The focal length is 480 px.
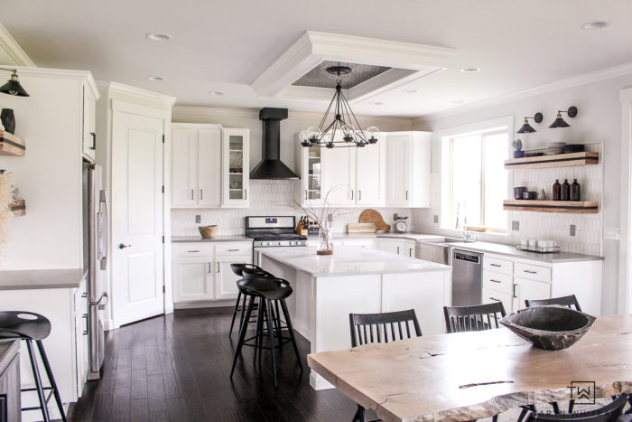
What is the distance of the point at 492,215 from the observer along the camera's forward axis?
636 cm

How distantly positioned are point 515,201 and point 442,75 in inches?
67.6

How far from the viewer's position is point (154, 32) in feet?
11.9

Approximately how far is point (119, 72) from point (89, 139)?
1.14 m

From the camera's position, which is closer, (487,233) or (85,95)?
(85,95)

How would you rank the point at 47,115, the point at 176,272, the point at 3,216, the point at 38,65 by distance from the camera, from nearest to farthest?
the point at 3,216 < the point at 47,115 < the point at 38,65 < the point at 176,272

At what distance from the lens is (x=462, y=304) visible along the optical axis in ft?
19.1

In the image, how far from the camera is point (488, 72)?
15.6 ft

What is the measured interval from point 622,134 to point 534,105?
1.17 metres

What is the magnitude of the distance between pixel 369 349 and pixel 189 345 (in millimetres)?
2916

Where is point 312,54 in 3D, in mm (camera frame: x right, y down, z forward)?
(-24, -1194, 3691)

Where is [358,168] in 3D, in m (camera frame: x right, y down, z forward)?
(0.64, -0.63, 7.21)

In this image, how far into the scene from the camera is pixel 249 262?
6453 mm

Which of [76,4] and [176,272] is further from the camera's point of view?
[176,272]

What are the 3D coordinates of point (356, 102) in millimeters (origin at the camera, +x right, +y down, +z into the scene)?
(458, -1235, 5504)

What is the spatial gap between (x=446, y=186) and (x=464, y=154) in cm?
53

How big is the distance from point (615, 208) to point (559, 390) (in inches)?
135

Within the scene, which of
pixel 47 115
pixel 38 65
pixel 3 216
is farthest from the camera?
pixel 38 65

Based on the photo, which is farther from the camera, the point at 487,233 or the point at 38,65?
the point at 487,233

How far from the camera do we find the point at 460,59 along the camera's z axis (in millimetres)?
4293

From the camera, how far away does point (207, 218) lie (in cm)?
684

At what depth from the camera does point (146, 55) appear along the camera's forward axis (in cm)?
421

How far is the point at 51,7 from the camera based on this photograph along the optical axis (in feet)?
10.4
